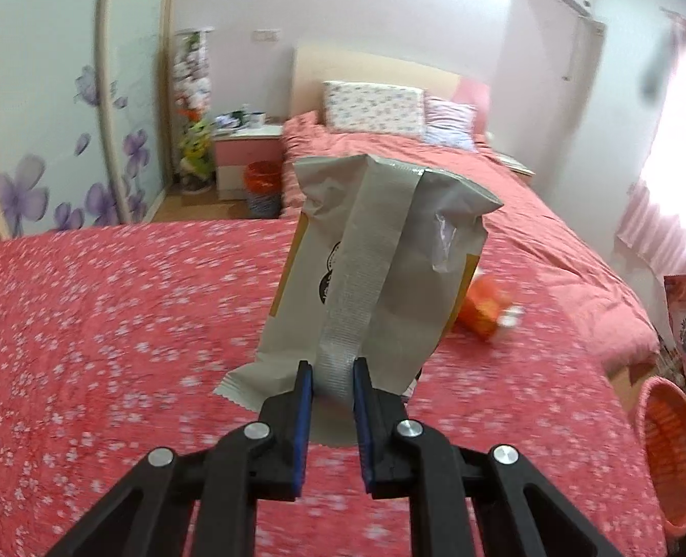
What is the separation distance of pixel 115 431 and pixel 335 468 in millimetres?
173

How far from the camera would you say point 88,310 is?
10.09 inches

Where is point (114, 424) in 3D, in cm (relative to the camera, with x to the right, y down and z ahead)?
(-17.8, 11.2, 17.9)

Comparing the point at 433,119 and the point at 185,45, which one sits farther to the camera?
the point at 433,119

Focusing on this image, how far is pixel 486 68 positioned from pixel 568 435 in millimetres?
2602

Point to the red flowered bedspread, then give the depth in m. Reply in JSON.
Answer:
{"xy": [80, 345], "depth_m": 0.222}

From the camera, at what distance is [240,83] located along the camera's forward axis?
1.73 metres

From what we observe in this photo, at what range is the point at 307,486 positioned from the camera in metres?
0.18

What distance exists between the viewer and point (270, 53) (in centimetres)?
163.6

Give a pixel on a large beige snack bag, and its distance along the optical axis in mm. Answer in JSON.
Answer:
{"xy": [377, 268], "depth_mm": 109}

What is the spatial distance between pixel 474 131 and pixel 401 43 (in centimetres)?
87.0

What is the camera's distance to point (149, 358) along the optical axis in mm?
233

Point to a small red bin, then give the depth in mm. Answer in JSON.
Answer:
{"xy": [261, 184], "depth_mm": 1663}

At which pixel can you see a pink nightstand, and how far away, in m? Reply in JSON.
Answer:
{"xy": [246, 161], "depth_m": 1.757}

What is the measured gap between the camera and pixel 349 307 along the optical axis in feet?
0.36

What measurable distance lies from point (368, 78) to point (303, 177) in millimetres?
2098

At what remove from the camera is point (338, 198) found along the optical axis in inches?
4.85

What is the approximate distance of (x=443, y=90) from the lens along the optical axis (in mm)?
1896

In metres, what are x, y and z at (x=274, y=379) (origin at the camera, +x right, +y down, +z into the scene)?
(-0.027, 0.039, 0.117)

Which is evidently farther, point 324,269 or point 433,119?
point 433,119

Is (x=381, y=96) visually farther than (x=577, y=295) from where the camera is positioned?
Yes
